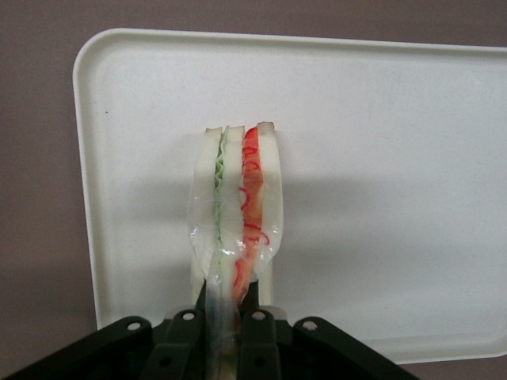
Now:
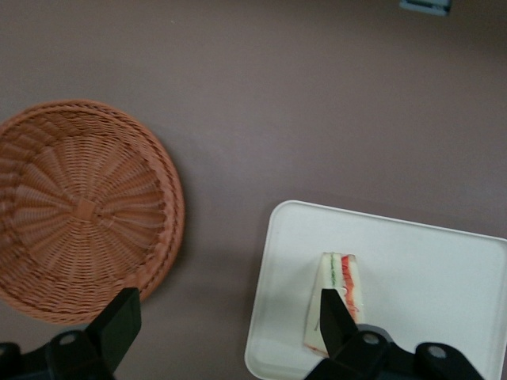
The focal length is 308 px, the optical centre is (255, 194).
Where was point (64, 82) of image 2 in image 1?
out of view
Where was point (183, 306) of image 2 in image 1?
out of view
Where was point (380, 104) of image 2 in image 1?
out of view
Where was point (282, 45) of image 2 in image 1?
out of view
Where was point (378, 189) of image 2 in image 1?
out of view
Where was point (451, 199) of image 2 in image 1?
out of view
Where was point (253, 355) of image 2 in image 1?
hidden
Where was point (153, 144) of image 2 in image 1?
out of view
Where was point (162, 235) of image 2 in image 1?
out of view
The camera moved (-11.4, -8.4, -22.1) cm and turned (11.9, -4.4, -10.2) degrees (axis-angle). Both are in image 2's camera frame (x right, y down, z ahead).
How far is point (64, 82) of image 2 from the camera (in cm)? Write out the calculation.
In image 1: out of view, so can't triangulate
Depth ≈ 45.1 cm
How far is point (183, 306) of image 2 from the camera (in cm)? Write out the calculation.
In image 1: out of view, so can't triangulate
Depth ≈ 45.2 cm
